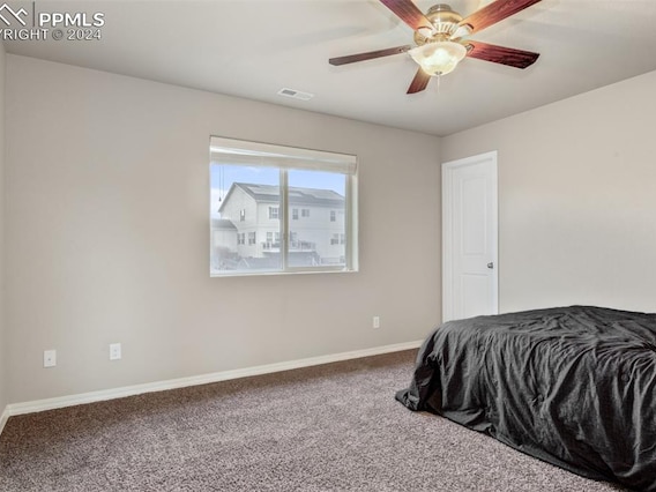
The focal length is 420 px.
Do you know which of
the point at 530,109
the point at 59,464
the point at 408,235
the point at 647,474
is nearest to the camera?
the point at 647,474

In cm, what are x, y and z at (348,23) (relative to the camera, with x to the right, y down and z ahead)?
(12, -128, 244)

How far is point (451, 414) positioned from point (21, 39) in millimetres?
3524

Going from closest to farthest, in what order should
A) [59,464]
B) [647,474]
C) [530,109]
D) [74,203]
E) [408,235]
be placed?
[647,474]
[59,464]
[74,203]
[530,109]
[408,235]

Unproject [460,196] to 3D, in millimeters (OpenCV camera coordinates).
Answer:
(1482, -550, 4738)

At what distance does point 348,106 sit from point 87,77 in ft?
6.85

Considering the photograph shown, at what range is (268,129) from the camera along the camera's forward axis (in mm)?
3787

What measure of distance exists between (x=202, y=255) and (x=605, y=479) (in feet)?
9.60

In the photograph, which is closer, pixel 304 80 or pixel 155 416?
pixel 155 416

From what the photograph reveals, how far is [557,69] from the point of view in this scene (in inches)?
121

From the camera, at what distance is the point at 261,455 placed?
2.20 metres

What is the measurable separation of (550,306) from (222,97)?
3424mm

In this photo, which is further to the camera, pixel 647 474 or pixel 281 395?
pixel 281 395

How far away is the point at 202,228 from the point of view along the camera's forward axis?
3.47 m

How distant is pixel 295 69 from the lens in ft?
10.1

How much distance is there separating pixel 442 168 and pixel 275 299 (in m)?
2.51

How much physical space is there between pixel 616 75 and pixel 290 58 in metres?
2.45

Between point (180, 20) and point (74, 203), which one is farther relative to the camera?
point (74, 203)

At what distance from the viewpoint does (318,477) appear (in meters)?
1.98

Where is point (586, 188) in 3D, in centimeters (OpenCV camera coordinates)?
(218, -48, 357)

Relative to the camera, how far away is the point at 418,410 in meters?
2.76

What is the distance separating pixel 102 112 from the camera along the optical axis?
3.10 metres

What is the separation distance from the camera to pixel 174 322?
3337mm
